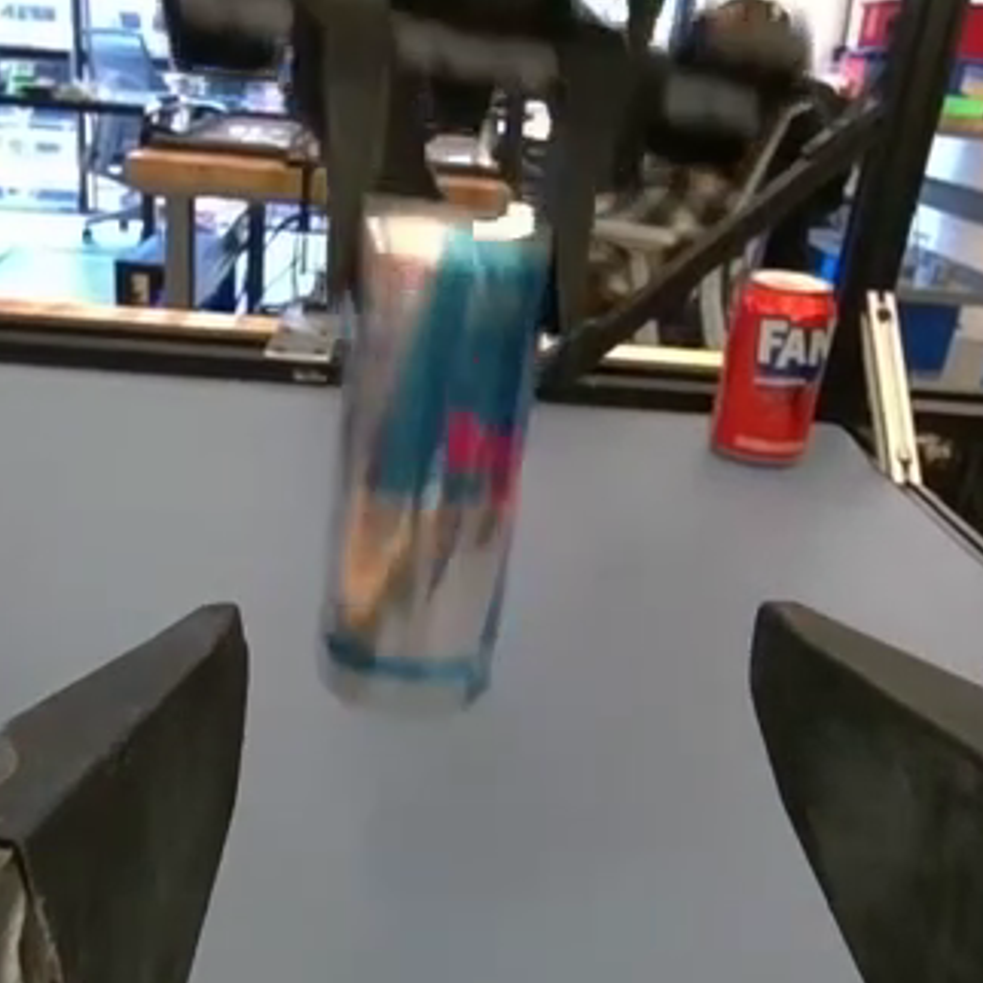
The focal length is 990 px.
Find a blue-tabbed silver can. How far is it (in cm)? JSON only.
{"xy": [456, 270], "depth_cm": 25.5}
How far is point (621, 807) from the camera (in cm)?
37.1
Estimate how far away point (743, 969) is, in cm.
30.3
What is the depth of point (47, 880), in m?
0.062
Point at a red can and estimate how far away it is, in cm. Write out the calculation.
Location: (783, 315)
Endpoints: (754, 462), (792, 273)
Size in the image = √((792 - 754)² + (462 - 273)²) = 193 px
Real size ≈ 13.0 cm
Distance = focal length × real size / size in the image = 990 × 13.0 / 193 = 66.7 cm
